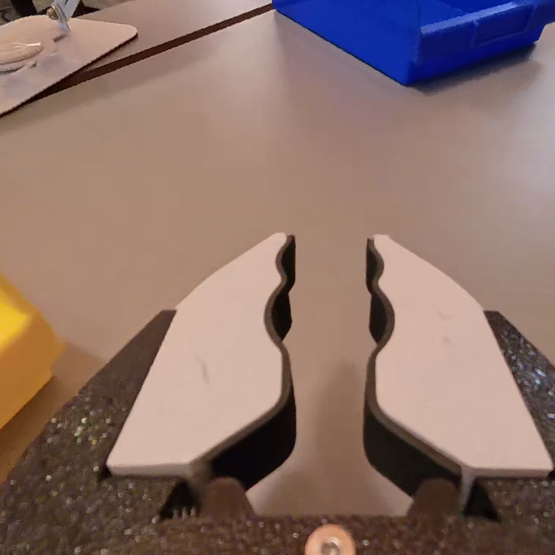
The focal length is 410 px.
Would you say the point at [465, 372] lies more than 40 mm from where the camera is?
yes
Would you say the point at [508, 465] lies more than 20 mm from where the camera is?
yes
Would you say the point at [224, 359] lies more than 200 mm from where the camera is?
no
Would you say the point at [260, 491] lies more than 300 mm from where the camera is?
no
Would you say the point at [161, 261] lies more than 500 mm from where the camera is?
no
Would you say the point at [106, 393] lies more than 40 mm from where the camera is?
yes
